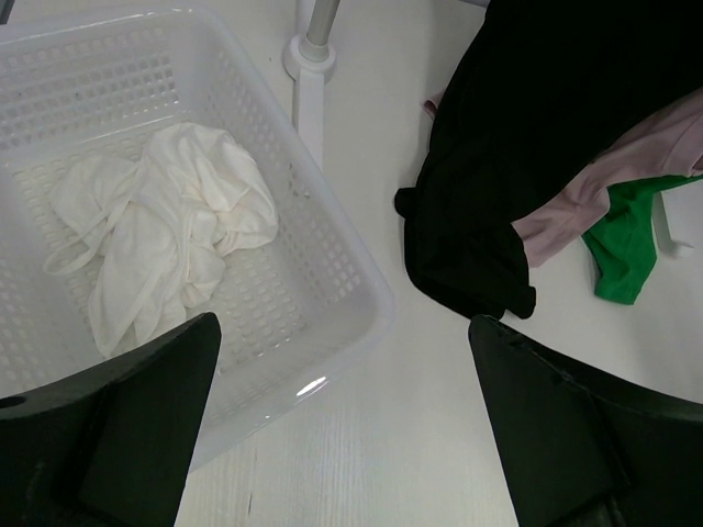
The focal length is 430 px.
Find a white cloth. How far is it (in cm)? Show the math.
Position in the image: (165, 214)
Endpoints: (110, 157), (206, 300)
Size in the image = sqrt((206 - 110)**2 + (300 - 157)**2) = 172 px
Real size ~ 15.9 cm
Distance = focal length * real size / size in the image = 430 * 15.9 / 172 = 39.8 cm
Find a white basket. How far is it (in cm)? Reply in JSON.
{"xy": [93, 81], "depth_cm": 37.4}
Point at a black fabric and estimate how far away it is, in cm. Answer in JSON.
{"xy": [555, 77], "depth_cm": 44.0}
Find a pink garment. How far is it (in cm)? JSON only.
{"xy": [665, 145], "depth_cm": 41.1}
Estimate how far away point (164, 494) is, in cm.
10.5
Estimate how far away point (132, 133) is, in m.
0.424
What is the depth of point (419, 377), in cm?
43.3
